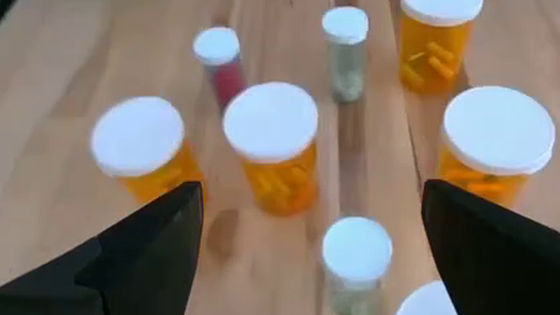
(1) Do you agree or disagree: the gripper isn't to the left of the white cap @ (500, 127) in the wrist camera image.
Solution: disagree
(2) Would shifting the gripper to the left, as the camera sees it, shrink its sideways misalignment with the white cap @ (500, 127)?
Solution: no
